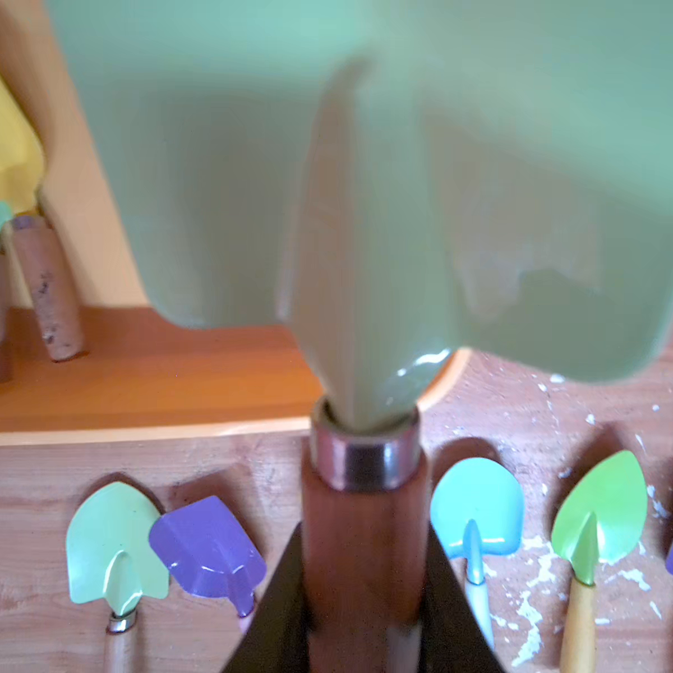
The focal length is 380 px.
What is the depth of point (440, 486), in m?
0.289
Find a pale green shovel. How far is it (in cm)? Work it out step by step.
Pixel: (116, 571)
Opposite edges: (69, 581), (168, 572)
Size in pixels = √((168 - 69)² + (581 - 572)²) = 99 px
Physical size ≈ 7.5 cm
Depth = focal length × physical size / size in pixels = 380 × 7.5 / 99 = 28.8 cm
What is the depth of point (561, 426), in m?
0.288
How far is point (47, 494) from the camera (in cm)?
29.1
